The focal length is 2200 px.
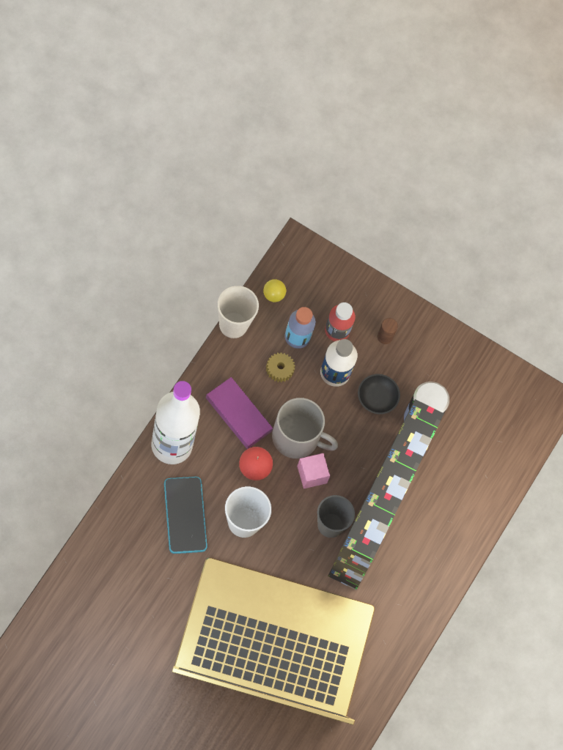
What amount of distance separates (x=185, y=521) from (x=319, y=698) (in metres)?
0.401

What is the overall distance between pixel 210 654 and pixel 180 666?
57mm

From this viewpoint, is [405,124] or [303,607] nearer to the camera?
[303,607]

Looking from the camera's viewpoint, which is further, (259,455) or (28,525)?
(28,525)

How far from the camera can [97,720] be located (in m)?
3.861

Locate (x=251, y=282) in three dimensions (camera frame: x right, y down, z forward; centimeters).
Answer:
(-5.8, -17.6, 417.9)

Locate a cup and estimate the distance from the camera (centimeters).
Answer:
[247,511], 401.7 centimeters

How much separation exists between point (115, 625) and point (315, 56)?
1.689 metres

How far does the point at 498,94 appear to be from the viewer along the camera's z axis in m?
5.086

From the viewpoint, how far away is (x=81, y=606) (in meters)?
3.928

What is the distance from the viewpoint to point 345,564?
3.887 m

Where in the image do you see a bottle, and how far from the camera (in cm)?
(340,321), 408.1 cm

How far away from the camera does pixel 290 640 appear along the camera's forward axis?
393.4 centimetres

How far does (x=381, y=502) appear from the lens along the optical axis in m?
3.840

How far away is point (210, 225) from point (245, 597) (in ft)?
3.926

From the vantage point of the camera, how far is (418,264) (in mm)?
4917

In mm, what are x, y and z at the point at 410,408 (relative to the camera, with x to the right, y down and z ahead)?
(229, 59, 3906)

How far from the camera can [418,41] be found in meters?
5.112

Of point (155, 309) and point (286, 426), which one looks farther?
point (155, 309)
